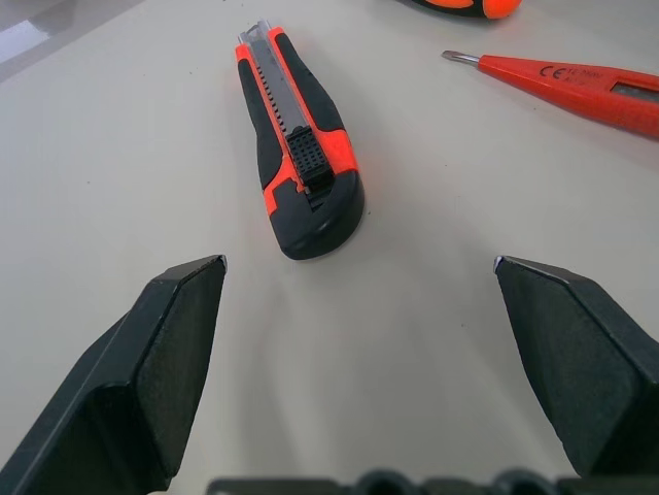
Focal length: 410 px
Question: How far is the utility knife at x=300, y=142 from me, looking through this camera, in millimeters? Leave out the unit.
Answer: 153

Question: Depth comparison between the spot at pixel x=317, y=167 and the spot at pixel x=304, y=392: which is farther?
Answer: spot at pixel x=317, y=167

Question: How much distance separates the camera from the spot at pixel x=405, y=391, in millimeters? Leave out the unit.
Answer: 112

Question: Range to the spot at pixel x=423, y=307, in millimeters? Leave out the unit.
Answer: 123

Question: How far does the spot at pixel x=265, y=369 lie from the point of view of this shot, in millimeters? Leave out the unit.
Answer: 125

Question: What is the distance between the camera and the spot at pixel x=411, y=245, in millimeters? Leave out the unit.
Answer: 135

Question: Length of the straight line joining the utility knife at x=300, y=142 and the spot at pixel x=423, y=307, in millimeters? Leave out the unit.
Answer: 76

